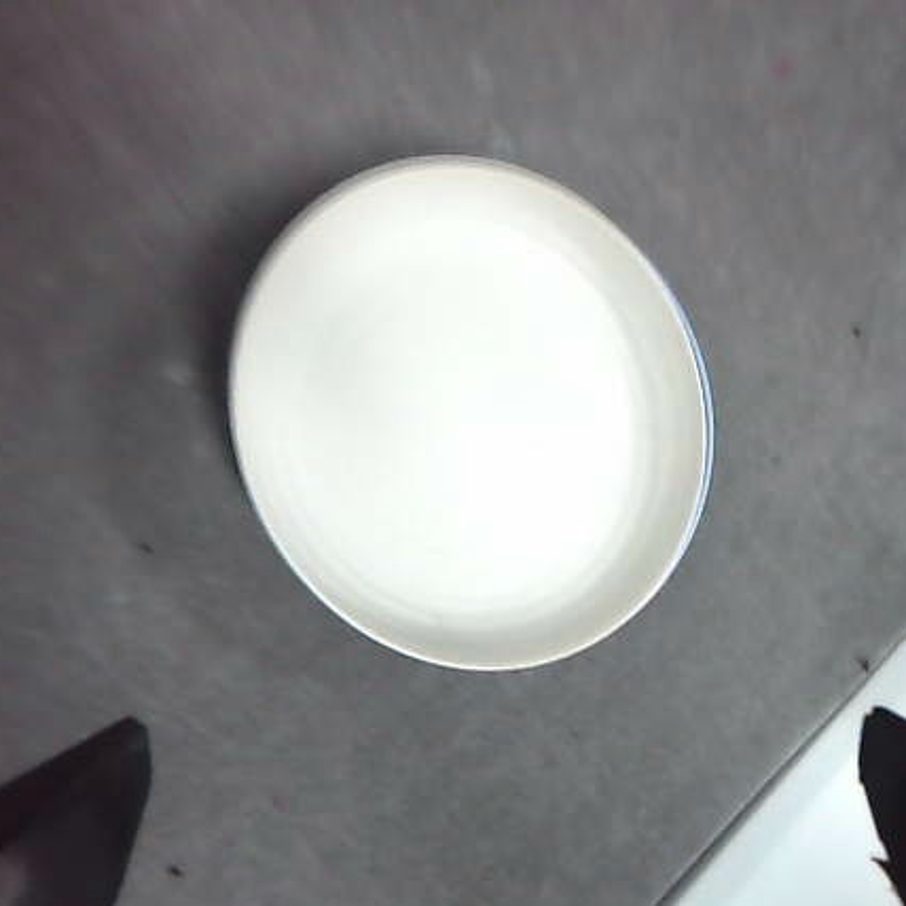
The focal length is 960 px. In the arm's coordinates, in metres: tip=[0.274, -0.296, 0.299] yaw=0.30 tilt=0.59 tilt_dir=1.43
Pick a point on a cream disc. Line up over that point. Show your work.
Cream disc: at (470, 409)
Going straight down, the gripper lands at: (323, 695)
Gap right in the image ≈ 0.057 m
Gap up in the image ≈ 0.119 m
Image right, in the arm's axes = (cos(yaw), sin(yaw)) = (cos(0.30), sin(0.30)) = (0.955, 0.296)
Image up, in the arm's axes = (-sin(yaw), cos(yaw)) = (-0.296, 0.955)
Move = gap right × image right + gap up × image up = 0.057 × (0.955, 0.296) + 0.119 × (-0.296, 0.955) = (0.019, 0.131) m
New position = tip + move = (0.274, -0.296) + (0.019, 0.131) = (0.293, -0.165) m
Length of the move = √(0.019² + 0.131²) = 0.132 m
Lined up before moving (within 0.02 m)? 0.132 ≥ 0.02, so no
